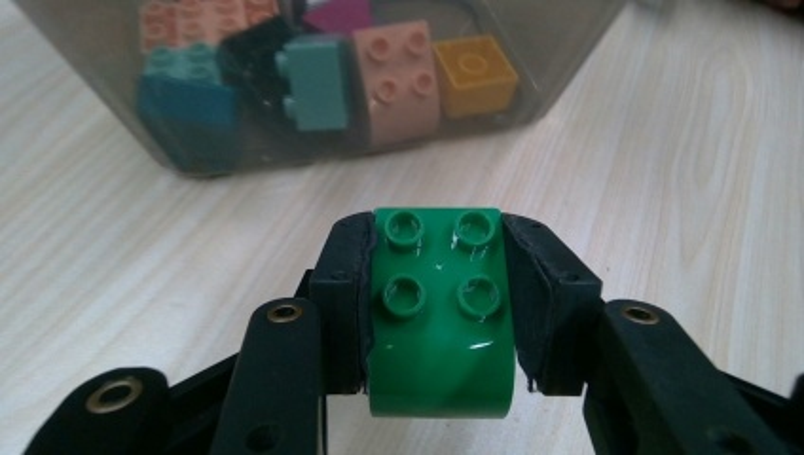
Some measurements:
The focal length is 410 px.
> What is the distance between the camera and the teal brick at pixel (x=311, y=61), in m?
0.139 meters
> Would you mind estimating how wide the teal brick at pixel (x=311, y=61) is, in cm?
2.1 centimeters
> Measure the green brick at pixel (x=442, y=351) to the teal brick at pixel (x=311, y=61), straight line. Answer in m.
0.105 meters
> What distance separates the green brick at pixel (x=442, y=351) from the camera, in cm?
8.7 centimeters
